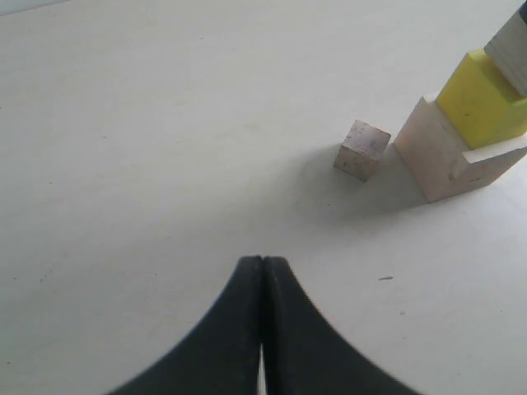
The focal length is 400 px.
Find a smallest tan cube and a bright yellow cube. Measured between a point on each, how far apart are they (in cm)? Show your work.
Smallest tan cube: pixel (363, 147), depth ≈ 40.0 cm
Bright yellow cube: pixel (483, 106), depth ≈ 33.2 cm
Difference in the image plane ≈ 8.4 cm
Depth difference = 40.0 - 33.2 = 6.8 cm
Distance = √(difference in the image plane² + depth difference²) = √(8.4² + 6.8²) = 10.8 cm
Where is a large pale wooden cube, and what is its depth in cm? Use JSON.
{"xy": [447, 169], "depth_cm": 37.9}
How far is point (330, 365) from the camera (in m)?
0.066
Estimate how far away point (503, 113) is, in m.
0.316
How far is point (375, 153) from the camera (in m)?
0.397
